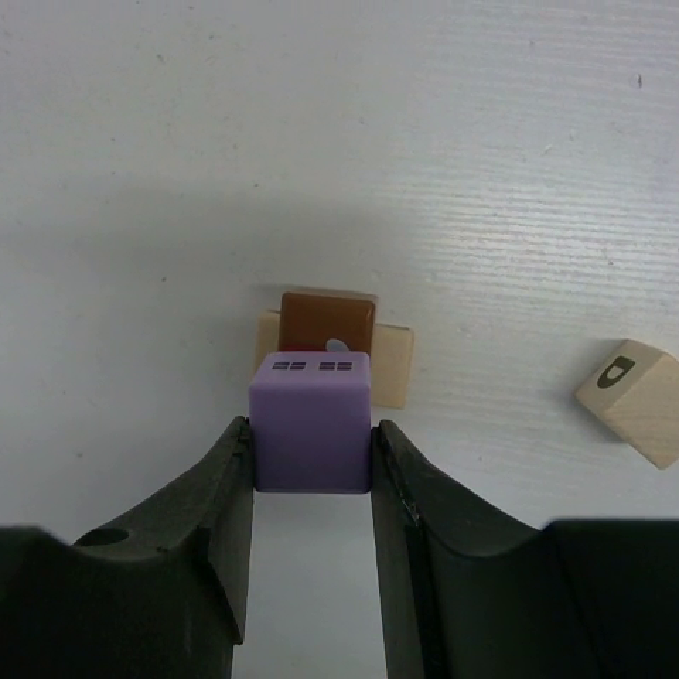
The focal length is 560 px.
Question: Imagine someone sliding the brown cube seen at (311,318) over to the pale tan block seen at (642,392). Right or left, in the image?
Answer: right

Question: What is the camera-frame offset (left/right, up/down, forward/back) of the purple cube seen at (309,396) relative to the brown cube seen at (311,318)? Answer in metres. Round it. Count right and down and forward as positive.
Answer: (+0.00, +0.02, -0.04)

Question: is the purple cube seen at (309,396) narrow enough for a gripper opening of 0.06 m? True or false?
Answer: True.

